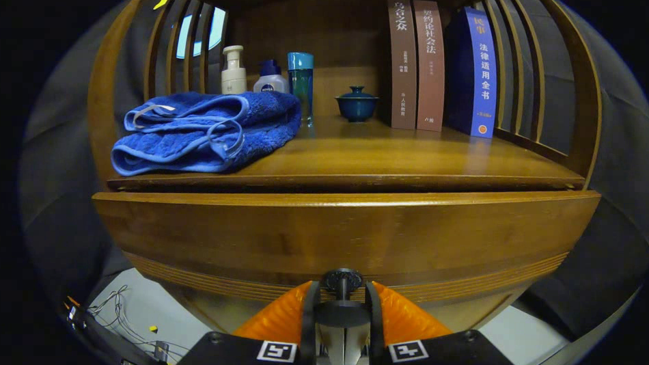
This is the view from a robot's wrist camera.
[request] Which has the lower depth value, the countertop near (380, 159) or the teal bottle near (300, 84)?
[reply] countertop
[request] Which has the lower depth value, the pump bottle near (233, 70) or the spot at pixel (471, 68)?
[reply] spot at pixel (471, 68)
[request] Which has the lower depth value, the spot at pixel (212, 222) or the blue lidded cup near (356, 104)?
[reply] spot at pixel (212, 222)
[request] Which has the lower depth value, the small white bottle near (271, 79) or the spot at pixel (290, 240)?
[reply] spot at pixel (290, 240)
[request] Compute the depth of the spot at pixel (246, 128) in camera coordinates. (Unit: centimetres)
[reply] 17.5
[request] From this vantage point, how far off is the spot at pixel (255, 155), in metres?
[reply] 0.168
